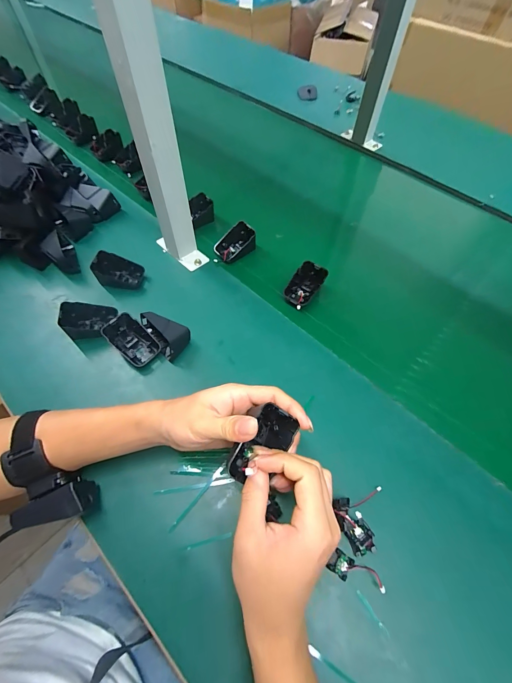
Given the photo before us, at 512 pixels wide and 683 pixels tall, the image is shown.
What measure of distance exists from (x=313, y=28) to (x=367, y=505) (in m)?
2.397

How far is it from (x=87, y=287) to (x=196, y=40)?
1.144m

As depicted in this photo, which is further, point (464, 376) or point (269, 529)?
point (464, 376)

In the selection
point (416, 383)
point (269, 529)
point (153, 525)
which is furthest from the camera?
point (416, 383)

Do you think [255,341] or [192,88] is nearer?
[255,341]

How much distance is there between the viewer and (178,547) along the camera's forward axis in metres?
0.296

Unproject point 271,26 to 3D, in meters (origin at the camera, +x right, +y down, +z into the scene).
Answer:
(0.079, -1.569, 1.555)

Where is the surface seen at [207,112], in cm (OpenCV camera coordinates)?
(-13.6, -64.8, 87.9)

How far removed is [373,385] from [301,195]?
0.452 m

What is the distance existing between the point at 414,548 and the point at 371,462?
0.291ft

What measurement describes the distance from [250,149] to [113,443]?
2.436 feet

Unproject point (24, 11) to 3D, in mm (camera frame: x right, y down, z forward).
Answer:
(-930, -1323, 1273)

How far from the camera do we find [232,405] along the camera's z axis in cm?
27.9

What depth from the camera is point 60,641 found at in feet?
1.082

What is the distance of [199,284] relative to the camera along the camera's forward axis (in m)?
0.505

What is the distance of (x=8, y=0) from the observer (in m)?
1.235

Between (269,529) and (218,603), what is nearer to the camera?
(269,529)

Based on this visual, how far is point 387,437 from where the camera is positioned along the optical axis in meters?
0.357

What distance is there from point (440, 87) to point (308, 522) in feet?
4.799

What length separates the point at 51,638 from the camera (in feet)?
1.089

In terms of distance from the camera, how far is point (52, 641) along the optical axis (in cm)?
32.8

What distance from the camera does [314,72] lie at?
97.3 centimetres

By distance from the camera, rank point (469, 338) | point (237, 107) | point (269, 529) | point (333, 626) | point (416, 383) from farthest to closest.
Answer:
point (237, 107) → point (469, 338) → point (416, 383) → point (333, 626) → point (269, 529)
